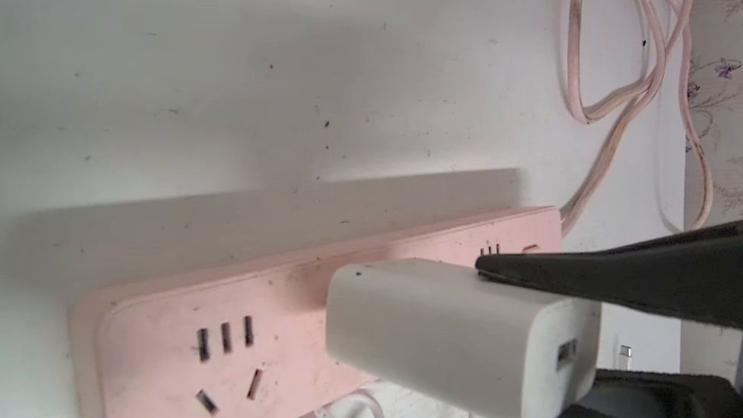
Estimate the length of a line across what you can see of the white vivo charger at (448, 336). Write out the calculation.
Actual size ≈ 6.9 cm
Edges: (327, 304), (594, 376)
Size in pixels = sqrt((594 - 327)^2 + (376 - 304)^2) = 277 px
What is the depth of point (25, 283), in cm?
12.4
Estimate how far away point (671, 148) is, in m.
0.523
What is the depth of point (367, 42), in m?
0.203
